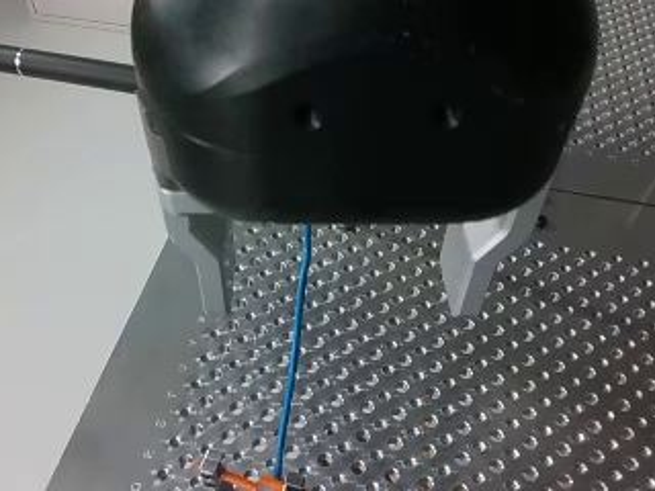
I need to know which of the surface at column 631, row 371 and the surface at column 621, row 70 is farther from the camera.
the surface at column 621, row 70
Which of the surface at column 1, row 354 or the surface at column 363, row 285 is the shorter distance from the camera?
the surface at column 363, row 285
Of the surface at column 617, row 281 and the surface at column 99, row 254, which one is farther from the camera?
the surface at column 99, row 254
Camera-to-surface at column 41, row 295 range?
about 137.0 cm
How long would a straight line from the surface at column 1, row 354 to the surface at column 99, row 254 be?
about 31.5 cm
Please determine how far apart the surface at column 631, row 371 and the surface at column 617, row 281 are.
about 7.7 cm
